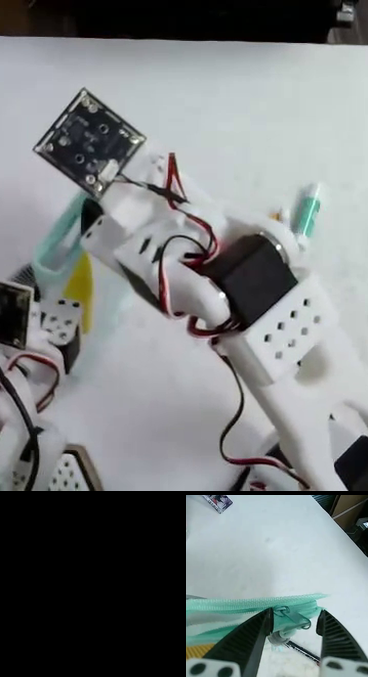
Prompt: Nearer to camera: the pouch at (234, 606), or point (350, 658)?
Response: The nearer to the camera, of the pouch at (234, 606) and point (350, 658), is point (350, 658).

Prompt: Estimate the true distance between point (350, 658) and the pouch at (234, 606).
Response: The actual distance between point (350, 658) and the pouch at (234, 606) is close to 94 mm.

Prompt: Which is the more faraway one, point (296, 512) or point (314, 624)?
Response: Of point (296, 512) and point (314, 624), the more distant from the viewpoint is point (296, 512).

